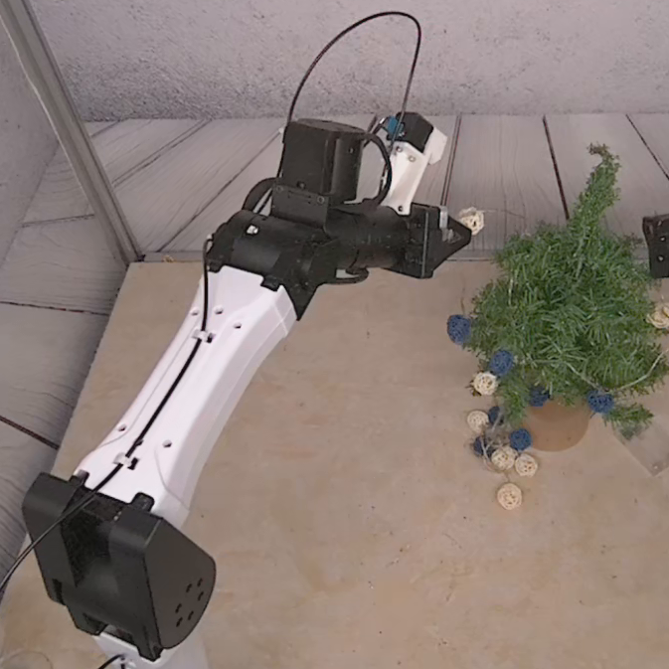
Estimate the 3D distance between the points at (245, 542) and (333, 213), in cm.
48.6
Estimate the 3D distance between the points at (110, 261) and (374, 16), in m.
0.820
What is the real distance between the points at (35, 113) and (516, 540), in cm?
85.4
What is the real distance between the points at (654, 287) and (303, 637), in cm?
55.4
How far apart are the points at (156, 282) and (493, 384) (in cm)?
63.8
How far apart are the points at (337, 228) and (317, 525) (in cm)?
45.5
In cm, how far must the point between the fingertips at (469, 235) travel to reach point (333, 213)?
17.3
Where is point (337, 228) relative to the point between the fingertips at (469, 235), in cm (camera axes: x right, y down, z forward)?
-11.6, 0.7, -13.0
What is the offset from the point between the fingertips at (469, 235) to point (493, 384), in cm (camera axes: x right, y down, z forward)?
3.2, 16.5, 12.3
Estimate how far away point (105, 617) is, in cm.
48.9
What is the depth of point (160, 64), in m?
1.021
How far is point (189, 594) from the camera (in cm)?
50.1
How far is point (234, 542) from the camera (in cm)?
92.8
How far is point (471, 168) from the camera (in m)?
1.151
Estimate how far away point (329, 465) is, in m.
0.997
